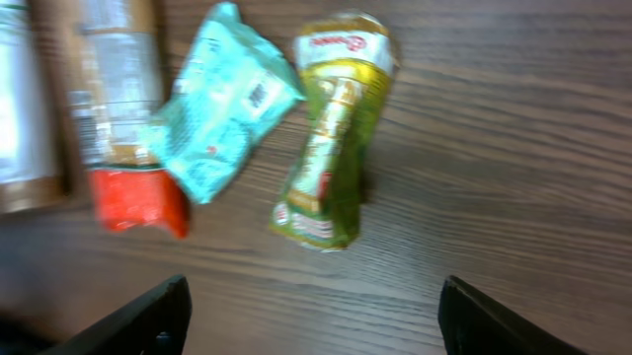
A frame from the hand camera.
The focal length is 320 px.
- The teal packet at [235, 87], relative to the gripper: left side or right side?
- Left.
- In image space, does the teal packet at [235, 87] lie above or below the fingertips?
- Above.
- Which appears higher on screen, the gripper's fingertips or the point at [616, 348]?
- The gripper's fingertips.
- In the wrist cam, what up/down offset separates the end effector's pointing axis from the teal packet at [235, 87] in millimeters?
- Up: 36 mm.
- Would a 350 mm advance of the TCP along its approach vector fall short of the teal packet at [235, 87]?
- No.
